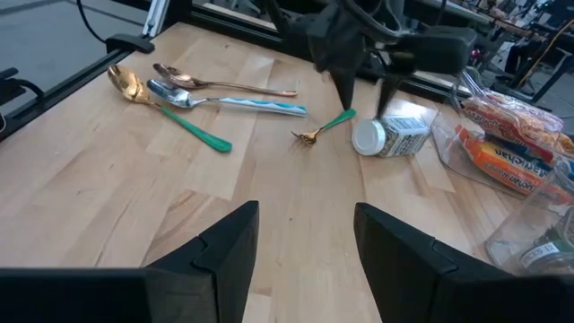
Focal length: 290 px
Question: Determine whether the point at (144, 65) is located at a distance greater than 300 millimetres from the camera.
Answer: Yes.

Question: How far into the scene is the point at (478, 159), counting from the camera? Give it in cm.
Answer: That's 38.0 centimetres.

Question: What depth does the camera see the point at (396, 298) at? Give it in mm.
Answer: About 74 millimetres from the camera.

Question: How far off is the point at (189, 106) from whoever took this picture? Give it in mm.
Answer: That's 314 millimetres.

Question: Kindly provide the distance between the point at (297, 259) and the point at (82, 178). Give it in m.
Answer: It comes to 0.174 metres.

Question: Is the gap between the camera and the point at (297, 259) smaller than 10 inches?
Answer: Yes.

